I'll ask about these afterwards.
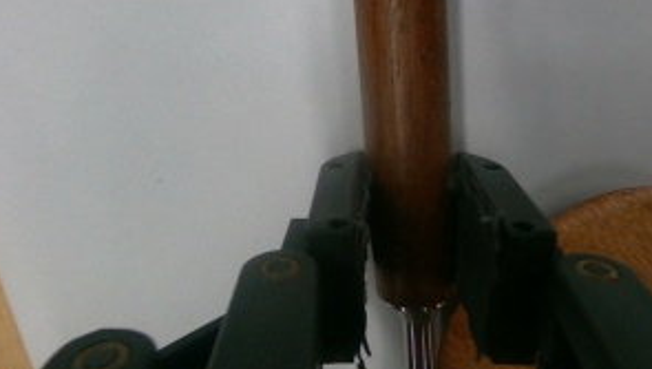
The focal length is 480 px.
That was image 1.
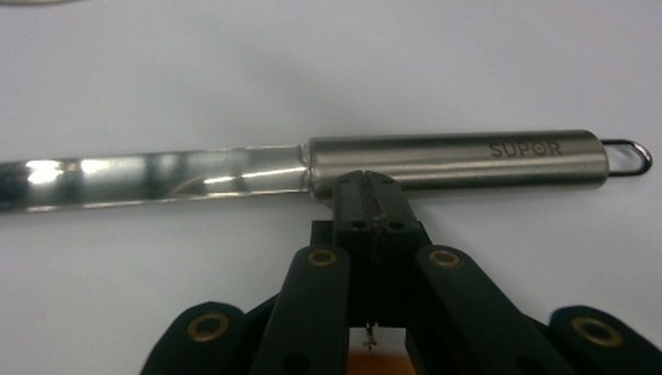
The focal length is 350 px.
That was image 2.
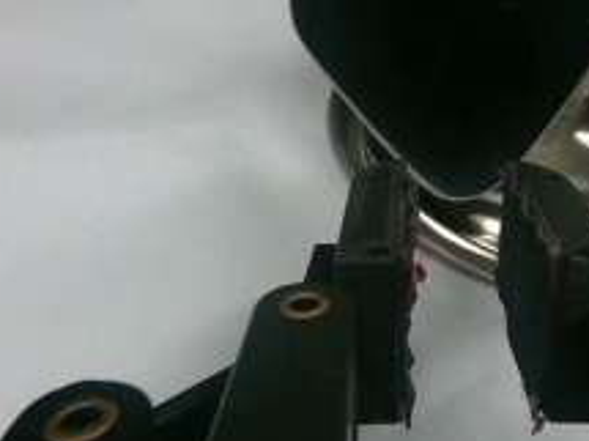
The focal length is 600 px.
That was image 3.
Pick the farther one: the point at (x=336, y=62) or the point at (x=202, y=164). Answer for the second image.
point at (x=336, y=62)
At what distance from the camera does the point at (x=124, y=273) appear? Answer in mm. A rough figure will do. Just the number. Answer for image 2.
113
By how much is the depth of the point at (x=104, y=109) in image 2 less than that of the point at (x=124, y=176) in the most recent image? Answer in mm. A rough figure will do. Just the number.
50
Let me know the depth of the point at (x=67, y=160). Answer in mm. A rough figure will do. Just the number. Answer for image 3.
184
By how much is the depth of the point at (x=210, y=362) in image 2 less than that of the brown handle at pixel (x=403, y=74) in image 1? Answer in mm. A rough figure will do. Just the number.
28
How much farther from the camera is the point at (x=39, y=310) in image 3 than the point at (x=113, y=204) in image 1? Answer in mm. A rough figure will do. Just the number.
28
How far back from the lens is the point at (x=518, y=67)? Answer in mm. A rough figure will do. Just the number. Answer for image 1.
102
